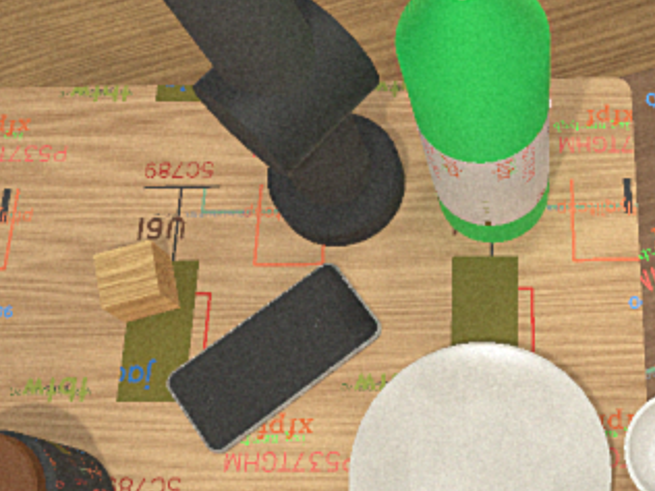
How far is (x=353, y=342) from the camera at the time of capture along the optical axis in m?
0.736

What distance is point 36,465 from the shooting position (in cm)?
65.3

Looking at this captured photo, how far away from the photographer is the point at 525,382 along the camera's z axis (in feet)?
2.274

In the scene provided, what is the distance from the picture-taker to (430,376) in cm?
70.6

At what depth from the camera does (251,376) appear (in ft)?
2.443

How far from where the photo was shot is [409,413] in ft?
2.319

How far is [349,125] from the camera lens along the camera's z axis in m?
0.668
